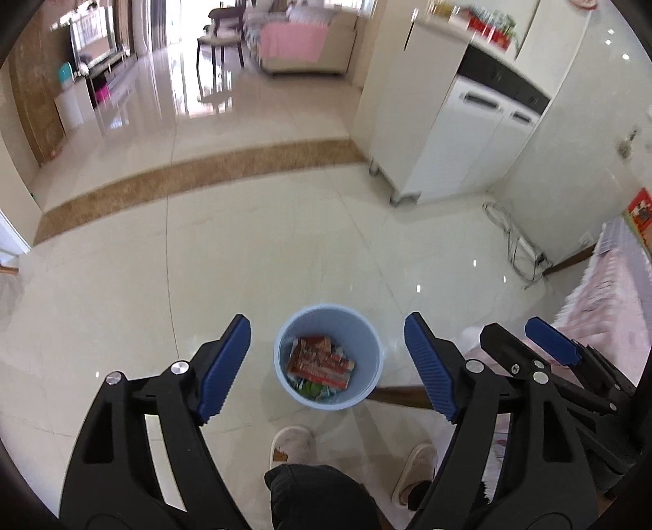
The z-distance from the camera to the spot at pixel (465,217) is 125.9 centimetres.
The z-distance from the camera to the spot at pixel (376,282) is 93.2 centimetres.
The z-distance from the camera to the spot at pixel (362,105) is 123.5 centimetres.
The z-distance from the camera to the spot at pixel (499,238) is 123.4 centimetres.
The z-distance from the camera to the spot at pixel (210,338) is 69.9 centimetres.
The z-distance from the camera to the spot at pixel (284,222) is 100.1 centimetres.
